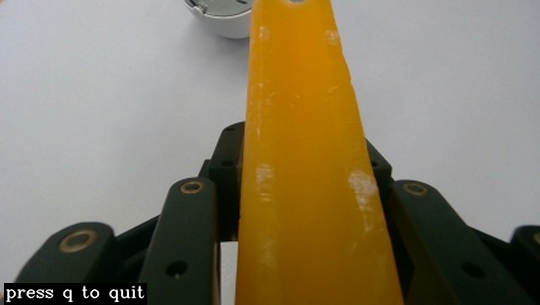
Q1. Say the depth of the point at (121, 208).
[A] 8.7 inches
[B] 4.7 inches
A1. A

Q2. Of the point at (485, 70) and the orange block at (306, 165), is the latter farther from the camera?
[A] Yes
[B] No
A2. B

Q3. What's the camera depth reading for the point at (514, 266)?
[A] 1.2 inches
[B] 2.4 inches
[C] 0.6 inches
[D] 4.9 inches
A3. B

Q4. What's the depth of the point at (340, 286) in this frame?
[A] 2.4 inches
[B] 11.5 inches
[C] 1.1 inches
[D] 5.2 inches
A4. A

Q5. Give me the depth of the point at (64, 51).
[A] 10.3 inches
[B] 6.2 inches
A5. A

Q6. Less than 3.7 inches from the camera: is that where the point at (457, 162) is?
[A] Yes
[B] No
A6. B

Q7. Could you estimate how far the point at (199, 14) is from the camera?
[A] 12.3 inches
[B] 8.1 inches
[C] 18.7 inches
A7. B

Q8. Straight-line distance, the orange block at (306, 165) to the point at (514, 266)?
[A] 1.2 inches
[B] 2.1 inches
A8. B

